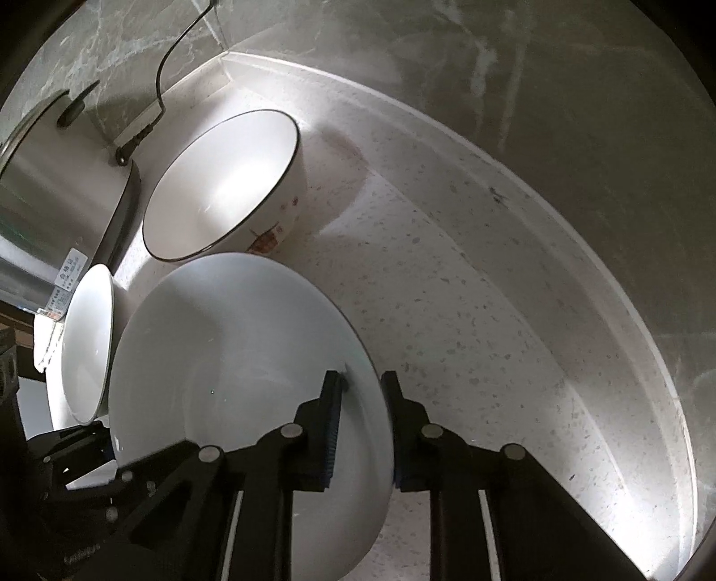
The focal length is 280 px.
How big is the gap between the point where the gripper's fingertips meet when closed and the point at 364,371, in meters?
0.044

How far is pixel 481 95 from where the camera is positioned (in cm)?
7.4

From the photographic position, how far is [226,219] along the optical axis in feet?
0.605

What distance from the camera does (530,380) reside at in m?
0.123

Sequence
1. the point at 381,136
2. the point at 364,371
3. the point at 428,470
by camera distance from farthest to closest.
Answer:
the point at 381,136, the point at 364,371, the point at 428,470

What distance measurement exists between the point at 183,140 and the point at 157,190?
22.5 cm

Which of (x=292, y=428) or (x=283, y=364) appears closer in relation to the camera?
(x=292, y=428)

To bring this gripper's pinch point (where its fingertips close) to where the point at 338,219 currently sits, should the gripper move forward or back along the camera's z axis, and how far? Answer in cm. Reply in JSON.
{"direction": "forward", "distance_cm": 4.5}

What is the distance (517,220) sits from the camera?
89 mm

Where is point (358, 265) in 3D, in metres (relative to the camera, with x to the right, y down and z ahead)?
(0.000, -0.026, 0.162)

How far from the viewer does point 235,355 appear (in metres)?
0.150

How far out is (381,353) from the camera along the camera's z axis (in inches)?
5.75

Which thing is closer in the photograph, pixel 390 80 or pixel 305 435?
pixel 305 435

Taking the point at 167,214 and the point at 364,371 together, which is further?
the point at 167,214

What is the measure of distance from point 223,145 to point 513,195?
18.6 cm

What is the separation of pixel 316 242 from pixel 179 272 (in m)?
0.087

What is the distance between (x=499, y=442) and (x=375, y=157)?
0.607ft

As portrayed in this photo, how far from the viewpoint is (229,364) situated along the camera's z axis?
151mm

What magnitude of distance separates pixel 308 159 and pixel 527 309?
191 mm

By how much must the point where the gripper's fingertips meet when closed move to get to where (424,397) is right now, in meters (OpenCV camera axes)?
(0.033, 0.009, 0.006)

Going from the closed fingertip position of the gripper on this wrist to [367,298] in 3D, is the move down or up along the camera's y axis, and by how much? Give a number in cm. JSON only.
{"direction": "up", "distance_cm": 4.3}

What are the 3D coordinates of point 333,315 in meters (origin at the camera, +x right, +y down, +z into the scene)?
(-0.009, 0.002, 0.094)

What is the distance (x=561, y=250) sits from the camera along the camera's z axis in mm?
79

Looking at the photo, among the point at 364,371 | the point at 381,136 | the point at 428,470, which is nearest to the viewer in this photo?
the point at 428,470

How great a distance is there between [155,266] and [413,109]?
252 mm

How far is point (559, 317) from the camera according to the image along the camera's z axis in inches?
3.76

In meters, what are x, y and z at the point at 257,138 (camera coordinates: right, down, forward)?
(-0.068, -0.114, 0.150)
